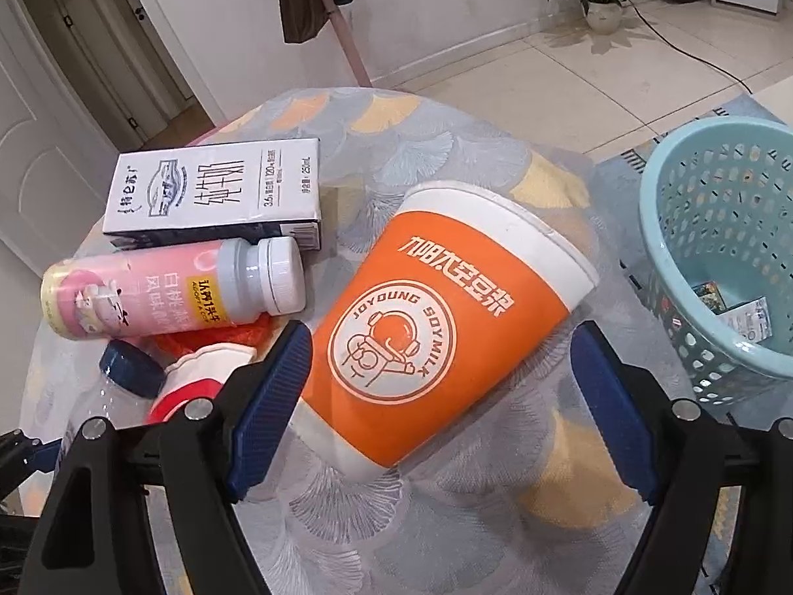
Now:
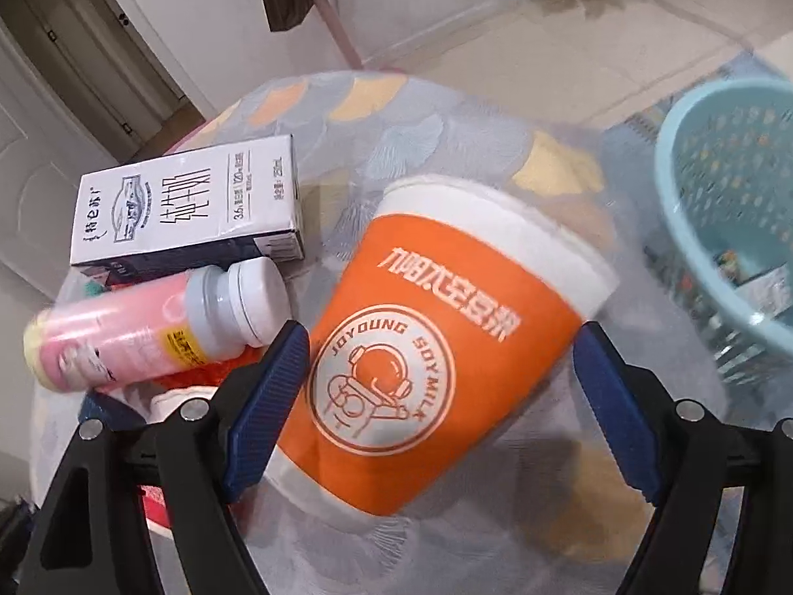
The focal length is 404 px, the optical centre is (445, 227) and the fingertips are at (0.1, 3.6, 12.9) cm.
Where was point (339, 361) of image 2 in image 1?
[359, 323]
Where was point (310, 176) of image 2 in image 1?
[330, 179]
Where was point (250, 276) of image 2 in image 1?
[278, 251]
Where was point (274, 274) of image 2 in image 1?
[297, 256]
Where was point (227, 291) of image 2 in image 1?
[256, 260]
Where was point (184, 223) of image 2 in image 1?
[216, 205]
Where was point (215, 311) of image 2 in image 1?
[243, 276]
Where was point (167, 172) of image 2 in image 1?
[202, 160]
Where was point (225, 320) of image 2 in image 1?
[251, 286]
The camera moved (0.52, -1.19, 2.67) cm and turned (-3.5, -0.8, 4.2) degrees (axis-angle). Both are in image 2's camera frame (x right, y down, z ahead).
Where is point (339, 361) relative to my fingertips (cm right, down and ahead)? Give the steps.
In image 1: (359, 323)
Lens distortion: small
With the camera's turn undone = (359, 323) rotated by (3.5, 0.8, -4.2) degrees = (372, 303)
Parallax in y = 303 - 361 = -58 px
Pixels from centre = 303 - 227 = 76 px
Depth = (focal length * move down - pixels from centre * move ahead) / parallax = (404 * (-1.19) - 76 * 2.67) / (-58) = (-480.76 - 202.92) / (-58) = -683.68 / (-58) = 11.8 cm
Right of the camera ~ -3.3 cm
Down from the camera ~ 4.2 cm
From the fingertips = (right, down, depth) - fingertips = (-3.3, 4.2, 11.8) - (0.1, 3.6, 12.9) = (-3.4, 0.6, -1.1) cm
If I closed now, would that point be between the fingertips? maybe
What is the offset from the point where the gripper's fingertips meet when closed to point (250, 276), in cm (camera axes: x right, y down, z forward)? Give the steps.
In image 1: (278, 251)
Lens distortion: too large to triangulate
Estimated depth ~ 15.1 cm
Right of the camera ~ -8.0 cm
Down from the camera ~ 2.0 cm
From the fingertips = (right, down, depth) - fingertips = (-8.0, 2.0, 15.1) - (0.1, 3.6, 12.9) = (-8.1, -1.6, 2.2) cm
If I closed now, would that point be between the fingertips? no
